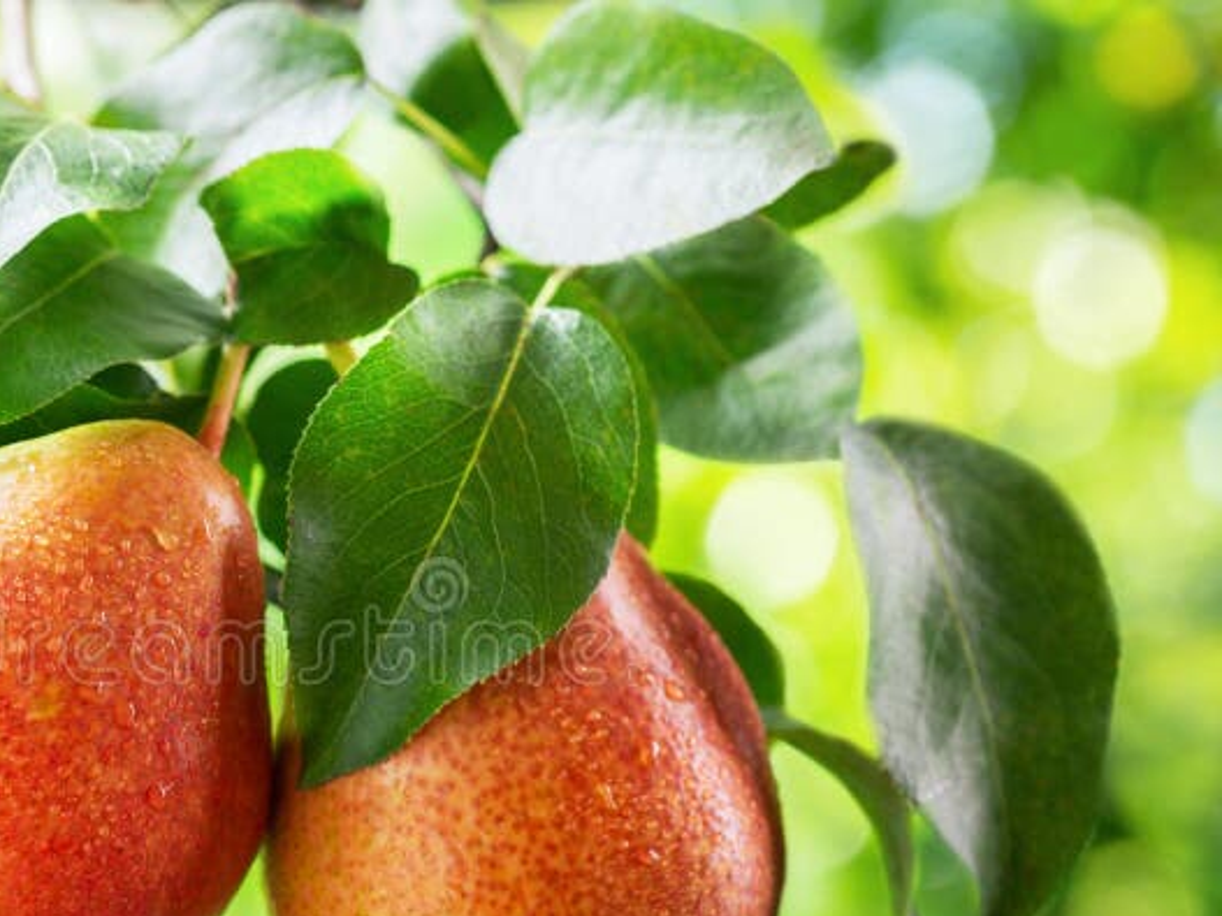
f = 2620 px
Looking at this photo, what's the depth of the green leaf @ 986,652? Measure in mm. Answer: ~341 mm.
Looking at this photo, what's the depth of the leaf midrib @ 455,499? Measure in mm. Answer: ~298 mm.
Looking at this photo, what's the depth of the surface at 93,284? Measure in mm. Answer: ~314 mm.
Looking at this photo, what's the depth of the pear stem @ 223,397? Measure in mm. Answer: ~339 mm.
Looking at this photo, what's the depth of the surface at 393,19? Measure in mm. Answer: ~382 mm.
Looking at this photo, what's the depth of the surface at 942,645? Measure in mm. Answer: ~339 mm.
